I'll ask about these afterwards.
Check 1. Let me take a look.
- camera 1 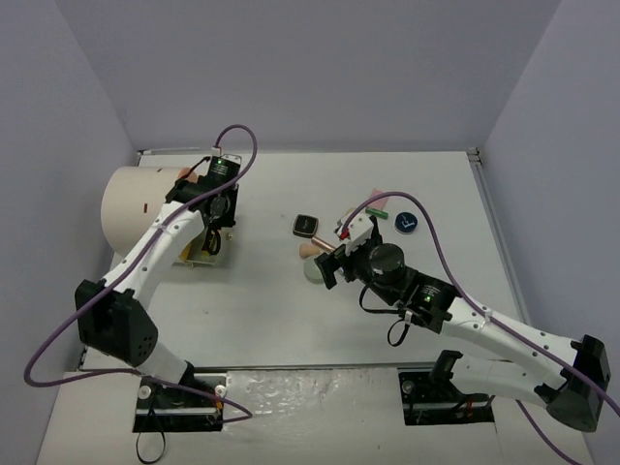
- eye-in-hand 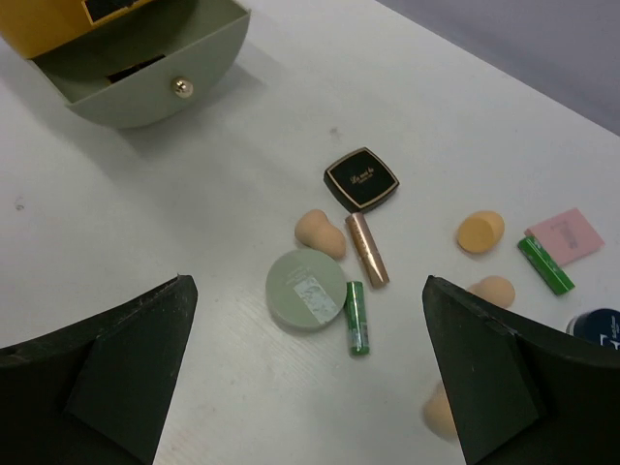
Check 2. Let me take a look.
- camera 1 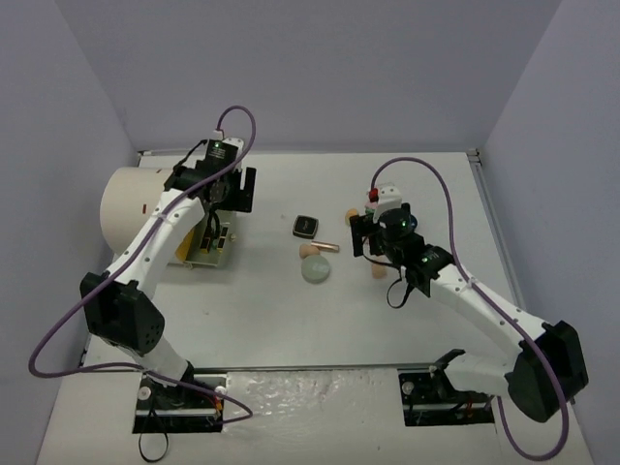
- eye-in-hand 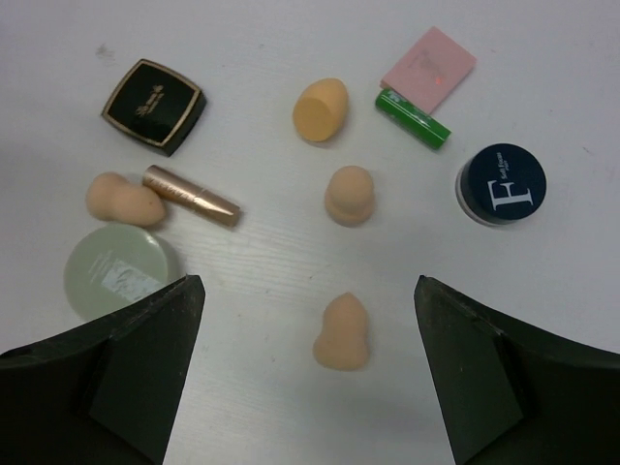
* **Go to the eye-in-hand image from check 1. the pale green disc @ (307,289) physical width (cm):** 7.4
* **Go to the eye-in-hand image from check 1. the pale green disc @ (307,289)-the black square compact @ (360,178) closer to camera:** pale green disc
